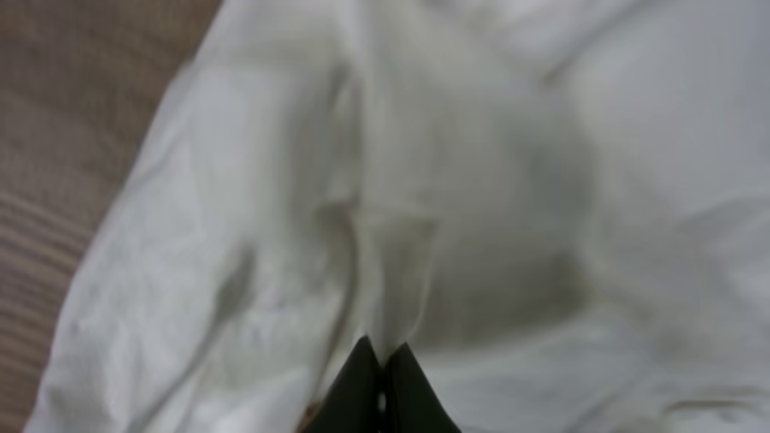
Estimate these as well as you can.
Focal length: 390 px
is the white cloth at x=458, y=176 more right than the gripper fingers yep
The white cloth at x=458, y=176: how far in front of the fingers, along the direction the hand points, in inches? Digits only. 1.9
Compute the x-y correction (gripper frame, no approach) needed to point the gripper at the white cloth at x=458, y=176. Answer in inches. right: 1.0, then up: 1.1
